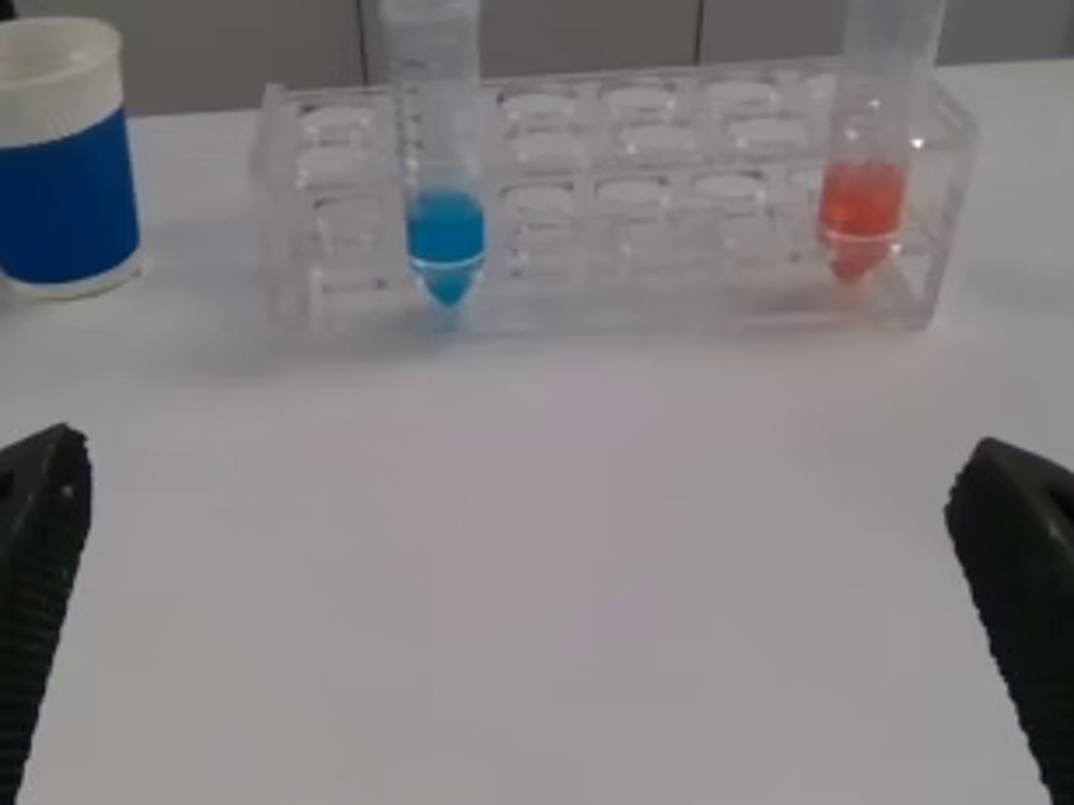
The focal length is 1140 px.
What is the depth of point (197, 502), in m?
0.362
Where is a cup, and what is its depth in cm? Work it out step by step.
Pixel: (57, 113)
Endpoints: (12, 23), (38, 295)
Apparent size = sqrt((38 - 12)^2 + (295 - 23)^2) = 273 px
Actual size: about 10.6 cm
Depth = focal length * actual size / apparent size = 1140 * 10.6 / 273 = 44.3 cm
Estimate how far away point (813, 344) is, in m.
0.404
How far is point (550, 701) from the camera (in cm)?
29.1
